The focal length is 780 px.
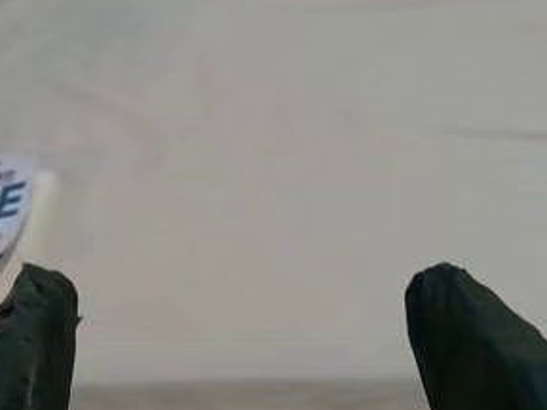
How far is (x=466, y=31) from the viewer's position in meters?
0.885

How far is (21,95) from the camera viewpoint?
0.804 m

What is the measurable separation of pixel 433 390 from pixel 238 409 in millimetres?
467

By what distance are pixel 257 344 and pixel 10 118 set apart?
383 mm

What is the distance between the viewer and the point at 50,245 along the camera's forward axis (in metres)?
0.630

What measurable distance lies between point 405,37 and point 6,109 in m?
0.437

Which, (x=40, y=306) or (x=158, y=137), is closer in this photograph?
(x=40, y=306)

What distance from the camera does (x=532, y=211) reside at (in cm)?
66.3

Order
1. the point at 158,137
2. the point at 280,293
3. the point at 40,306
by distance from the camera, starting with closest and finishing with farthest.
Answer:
the point at 40,306 < the point at 280,293 < the point at 158,137

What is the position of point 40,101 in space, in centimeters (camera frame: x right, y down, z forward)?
(-24.4, -10.9, 79.5)

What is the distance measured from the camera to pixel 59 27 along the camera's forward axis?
90.4 centimetres

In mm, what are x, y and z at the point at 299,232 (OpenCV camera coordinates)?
(19, 23, 645)

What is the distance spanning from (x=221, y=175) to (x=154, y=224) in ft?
0.281

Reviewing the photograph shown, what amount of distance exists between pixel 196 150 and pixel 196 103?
78 mm

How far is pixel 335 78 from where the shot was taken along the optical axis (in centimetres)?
81.9

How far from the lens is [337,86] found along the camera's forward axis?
0.810 meters

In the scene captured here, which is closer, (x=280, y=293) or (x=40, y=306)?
(x=40, y=306)

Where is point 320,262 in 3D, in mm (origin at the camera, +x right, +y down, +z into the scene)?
(35, 46, 620)

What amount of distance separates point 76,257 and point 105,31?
0.370 m

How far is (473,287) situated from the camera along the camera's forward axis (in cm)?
10.0

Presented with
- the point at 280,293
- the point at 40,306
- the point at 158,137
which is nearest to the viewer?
the point at 40,306

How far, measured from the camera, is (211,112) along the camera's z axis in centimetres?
77.7

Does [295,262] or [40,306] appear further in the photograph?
[295,262]
